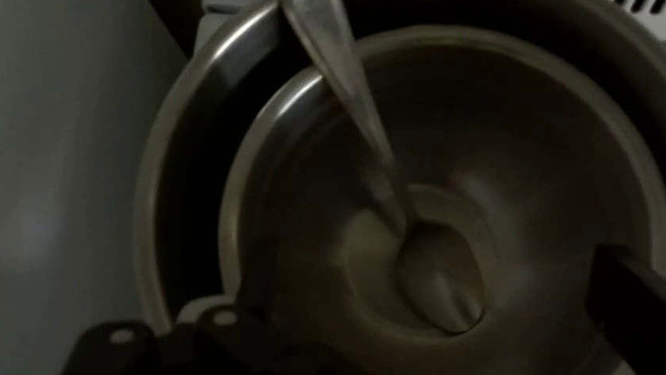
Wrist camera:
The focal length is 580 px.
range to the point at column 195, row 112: 23.8 centimeters
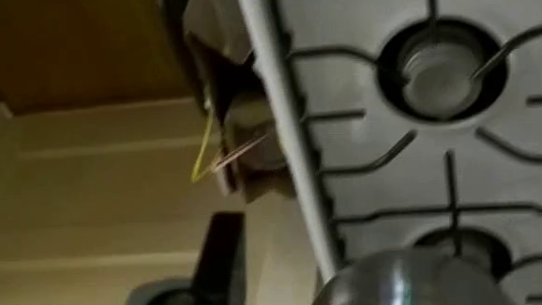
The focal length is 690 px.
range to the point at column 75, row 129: 167.9 centimeters
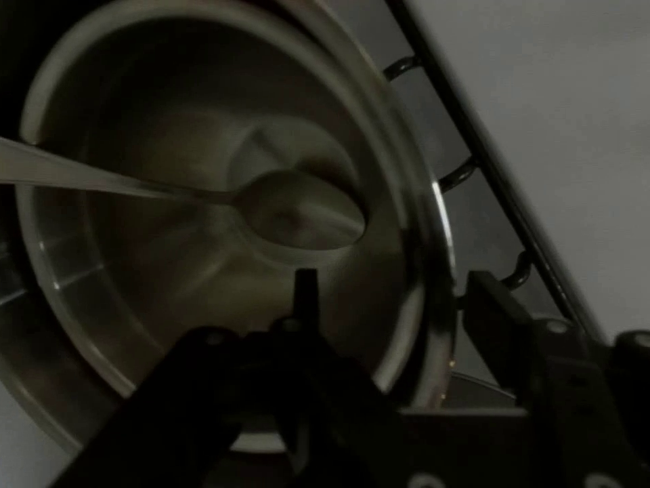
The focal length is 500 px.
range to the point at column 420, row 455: 7.5 centimeters
